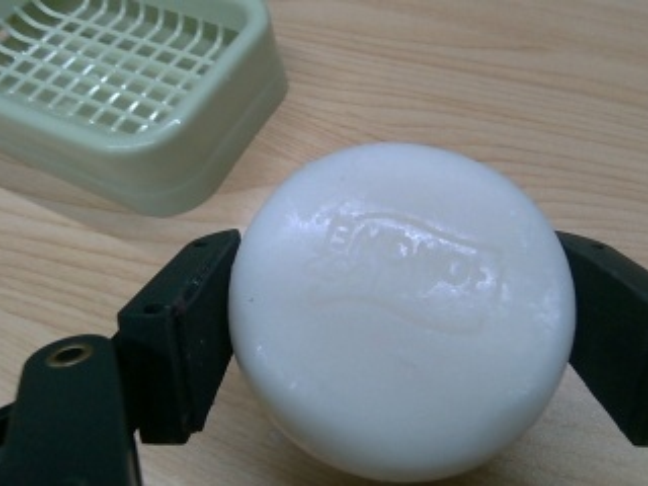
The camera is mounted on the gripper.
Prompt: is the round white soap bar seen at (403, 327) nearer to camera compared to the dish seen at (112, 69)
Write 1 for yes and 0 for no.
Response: 1

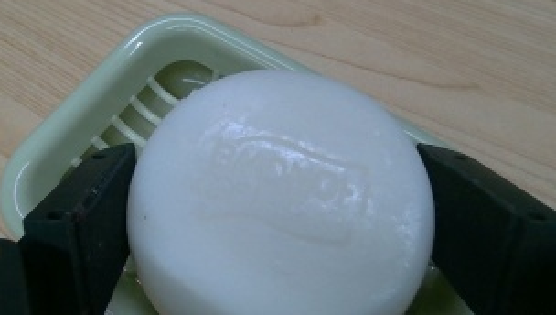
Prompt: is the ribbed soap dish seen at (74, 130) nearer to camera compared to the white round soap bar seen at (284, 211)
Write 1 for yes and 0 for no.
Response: 0

